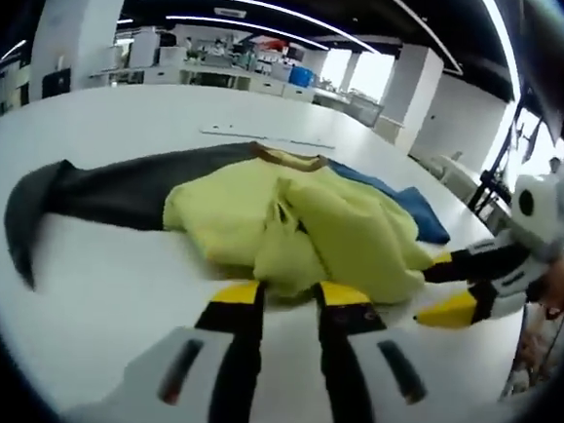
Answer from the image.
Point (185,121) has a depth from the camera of 36 cm.
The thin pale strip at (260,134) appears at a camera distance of 39 cm.
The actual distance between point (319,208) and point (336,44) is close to 780 cm.
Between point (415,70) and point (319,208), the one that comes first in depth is point (319,208).
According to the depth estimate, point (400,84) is 324 cm from the camera.
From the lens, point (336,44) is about 514 cm away.
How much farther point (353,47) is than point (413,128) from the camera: 114 cm.
